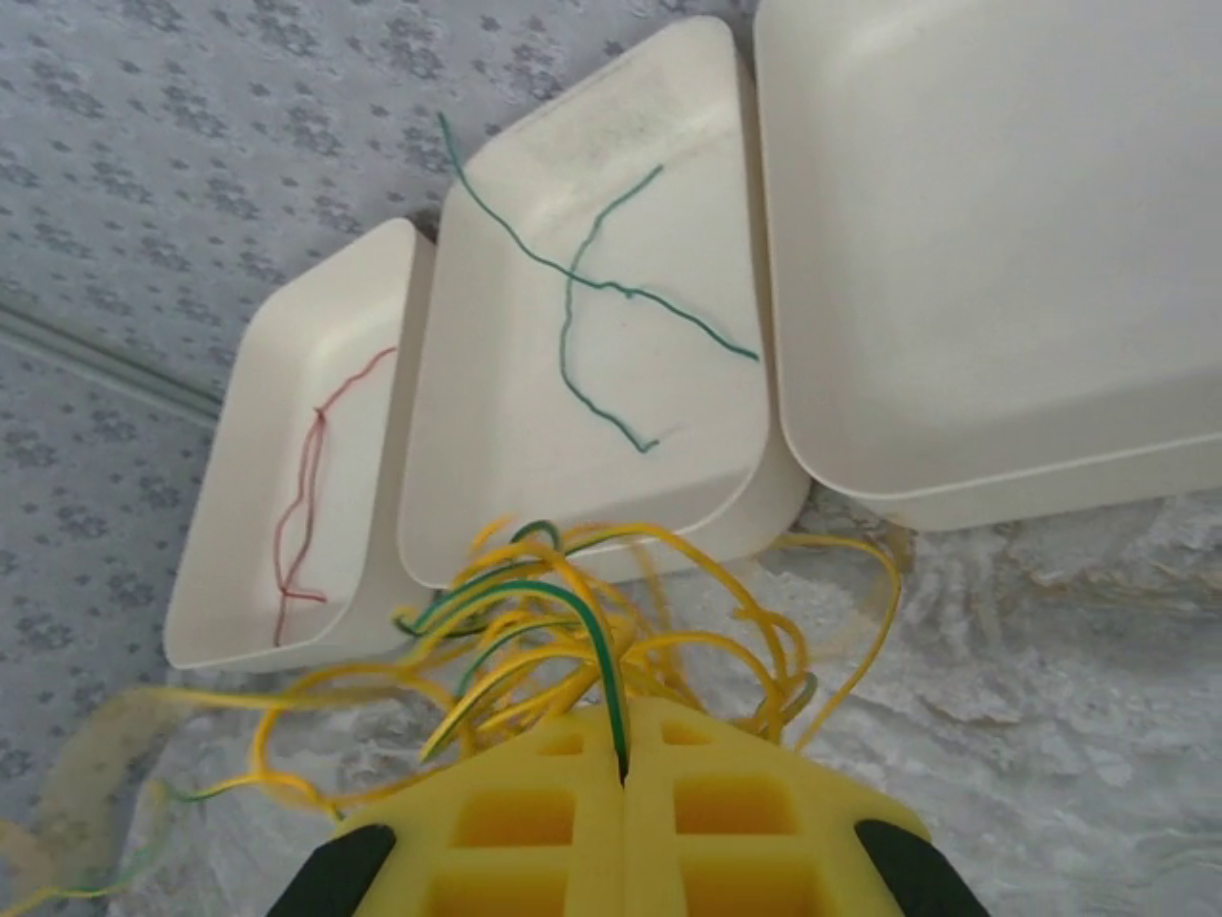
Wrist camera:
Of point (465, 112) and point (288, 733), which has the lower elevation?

point (288, 733)

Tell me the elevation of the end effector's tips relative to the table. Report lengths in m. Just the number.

0.277

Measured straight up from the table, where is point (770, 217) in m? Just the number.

0.078

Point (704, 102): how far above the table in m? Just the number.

0.016

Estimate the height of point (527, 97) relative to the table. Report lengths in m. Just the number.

0.077

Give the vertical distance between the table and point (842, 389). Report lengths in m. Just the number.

0.015

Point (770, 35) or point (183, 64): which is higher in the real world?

point (183, 64)

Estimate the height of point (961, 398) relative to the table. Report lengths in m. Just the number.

0.000

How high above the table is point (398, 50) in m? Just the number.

0.160

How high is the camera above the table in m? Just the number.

0.359

